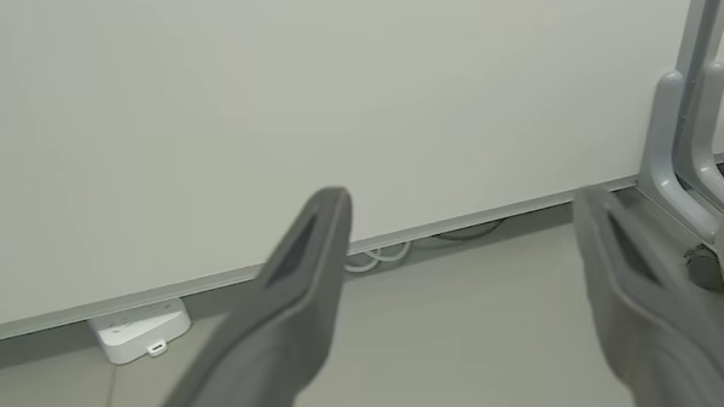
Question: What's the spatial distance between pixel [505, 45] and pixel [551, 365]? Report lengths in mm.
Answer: 370 mm

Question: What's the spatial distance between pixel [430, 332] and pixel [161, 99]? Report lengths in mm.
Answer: 393 mm

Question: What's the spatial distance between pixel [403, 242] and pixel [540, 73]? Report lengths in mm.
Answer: 276 mm

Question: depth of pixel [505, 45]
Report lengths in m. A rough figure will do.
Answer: 0.64 m

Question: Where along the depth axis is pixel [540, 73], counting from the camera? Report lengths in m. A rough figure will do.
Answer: 0.67 m

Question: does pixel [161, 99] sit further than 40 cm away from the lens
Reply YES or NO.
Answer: YES

